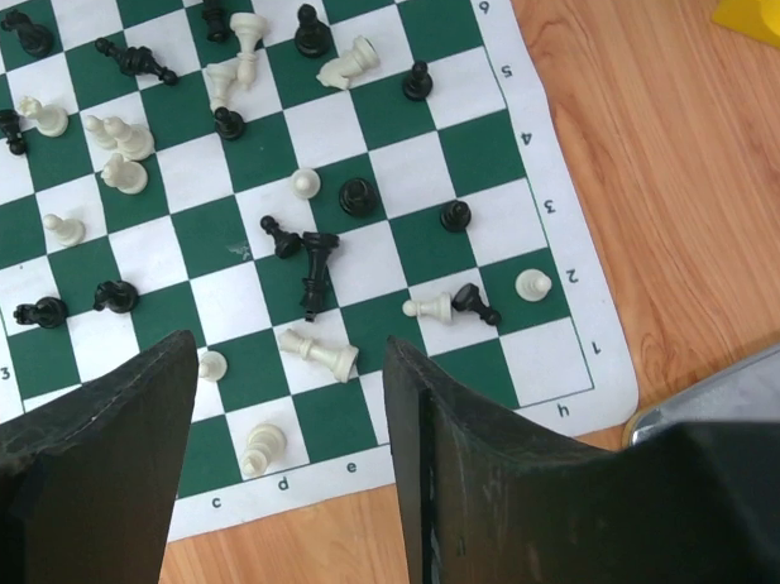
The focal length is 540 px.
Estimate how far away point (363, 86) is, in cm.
28.8
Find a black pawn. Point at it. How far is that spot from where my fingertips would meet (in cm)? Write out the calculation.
Where the fingertips would meet: pixel (287, 347), depth ~ 14.9 cm
Black pawn: pixel (286, 240), depth ~ 27.6 cm
Forward = object depth - fingertip depth = 27.6 - 14.9 = 12.7 cm
Right of the fingertips ~ -0.6 cm
Down from the fingertips ~ -3.9 cm
Straight-line distance = sqrt(forward**2 + right**2 + down**2) = sqrt(12.7**2 + (-0.6)**2 + (-3.9)**2) = 13.3 cm
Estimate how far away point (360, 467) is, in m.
0.280
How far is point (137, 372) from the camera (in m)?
0.113
